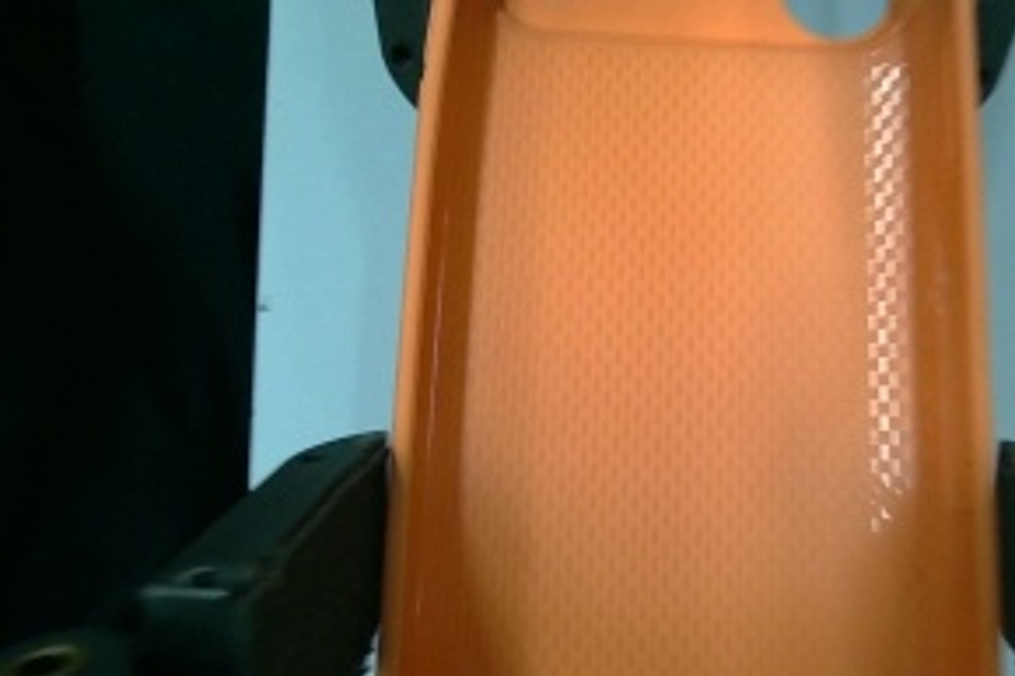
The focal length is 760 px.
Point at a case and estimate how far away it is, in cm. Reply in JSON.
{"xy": [684, 404], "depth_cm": 10.0}
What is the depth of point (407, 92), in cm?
10.5
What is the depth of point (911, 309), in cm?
10.0
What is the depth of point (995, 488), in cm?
8.8
